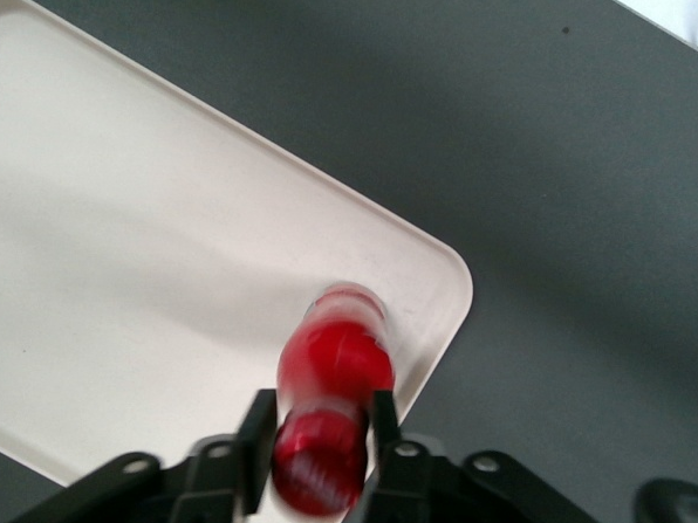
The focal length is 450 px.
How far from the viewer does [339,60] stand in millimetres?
299

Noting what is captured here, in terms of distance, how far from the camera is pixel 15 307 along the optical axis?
299 millimetres

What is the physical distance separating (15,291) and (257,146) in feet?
0.620

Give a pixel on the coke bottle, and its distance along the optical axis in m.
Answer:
(332,393), 0.154 m

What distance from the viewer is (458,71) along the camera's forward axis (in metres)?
0.302

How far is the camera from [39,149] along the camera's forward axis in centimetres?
29.4

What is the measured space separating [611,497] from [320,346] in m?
0.284

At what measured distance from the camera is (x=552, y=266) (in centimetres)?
31.2

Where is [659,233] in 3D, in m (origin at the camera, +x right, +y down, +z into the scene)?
(0.217, -0.020, 0.313)

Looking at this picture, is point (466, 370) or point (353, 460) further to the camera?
point (466, 370)

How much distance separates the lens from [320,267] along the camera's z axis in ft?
0.997

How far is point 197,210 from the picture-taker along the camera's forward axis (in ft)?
0.982

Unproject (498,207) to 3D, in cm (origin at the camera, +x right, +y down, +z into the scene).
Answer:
(10.2, -3.7, 30.8)

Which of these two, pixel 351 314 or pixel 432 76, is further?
pixel 432 76

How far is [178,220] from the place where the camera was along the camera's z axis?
29.9 centimetres

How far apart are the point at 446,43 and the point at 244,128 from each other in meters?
0.147

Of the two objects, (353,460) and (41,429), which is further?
(41,429)

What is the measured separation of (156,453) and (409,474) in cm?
26.8
